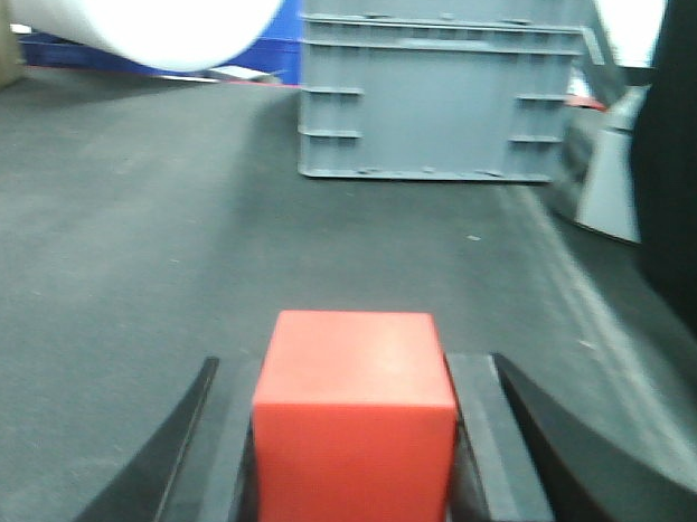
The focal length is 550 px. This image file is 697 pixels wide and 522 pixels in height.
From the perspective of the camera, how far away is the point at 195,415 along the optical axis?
93mm

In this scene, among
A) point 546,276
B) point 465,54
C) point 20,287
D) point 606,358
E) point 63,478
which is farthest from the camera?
point 465,54

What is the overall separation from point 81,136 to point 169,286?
1.763ft

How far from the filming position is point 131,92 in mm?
1239

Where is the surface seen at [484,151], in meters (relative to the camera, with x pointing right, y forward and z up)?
(0.208, 0.842, 0.168)

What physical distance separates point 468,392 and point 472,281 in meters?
0.53

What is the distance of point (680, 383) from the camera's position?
482 mm

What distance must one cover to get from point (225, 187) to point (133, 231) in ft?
0.56

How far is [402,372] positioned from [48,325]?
0.50 meters

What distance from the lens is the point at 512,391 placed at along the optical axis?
0.10 metres

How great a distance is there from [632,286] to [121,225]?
23.67 inches

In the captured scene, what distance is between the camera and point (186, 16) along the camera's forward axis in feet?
3.90

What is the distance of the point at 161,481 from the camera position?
3.04 inches

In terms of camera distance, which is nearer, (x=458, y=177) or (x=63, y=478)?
(x=63, y=478)

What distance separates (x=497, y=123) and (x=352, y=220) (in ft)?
0.91

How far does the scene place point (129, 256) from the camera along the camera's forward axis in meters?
0.62

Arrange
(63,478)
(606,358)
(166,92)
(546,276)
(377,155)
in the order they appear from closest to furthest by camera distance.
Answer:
1. (63,478)
2. (606,358)
3. (546,276)
4. (377,155)
5. (166,92)

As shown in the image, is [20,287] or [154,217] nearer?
[20,287]

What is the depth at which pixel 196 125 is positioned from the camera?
1050mm

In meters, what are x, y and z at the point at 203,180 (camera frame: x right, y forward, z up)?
(-0.217, 0.824, 0.121)

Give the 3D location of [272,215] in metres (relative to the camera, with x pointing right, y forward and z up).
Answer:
(-0.101, 0.733, 0.061)

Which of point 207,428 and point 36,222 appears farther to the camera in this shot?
point 36,222

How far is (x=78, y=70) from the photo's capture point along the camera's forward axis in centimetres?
138.6
